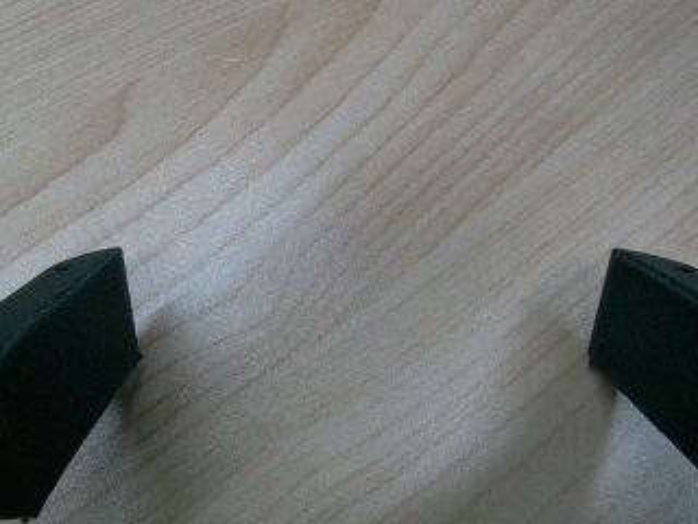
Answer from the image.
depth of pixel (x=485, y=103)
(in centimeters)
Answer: roughly 12.6 centimeters
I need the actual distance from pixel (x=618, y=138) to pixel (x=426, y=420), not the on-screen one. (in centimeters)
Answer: roughly 8.8 centimeters
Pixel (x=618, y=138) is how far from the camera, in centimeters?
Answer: roughly 12.4 centimeters
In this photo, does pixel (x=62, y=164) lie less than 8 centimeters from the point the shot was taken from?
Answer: no
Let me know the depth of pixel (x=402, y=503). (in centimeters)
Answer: roughly 8.7 centimeters
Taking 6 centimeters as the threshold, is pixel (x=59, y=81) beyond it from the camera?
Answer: yes
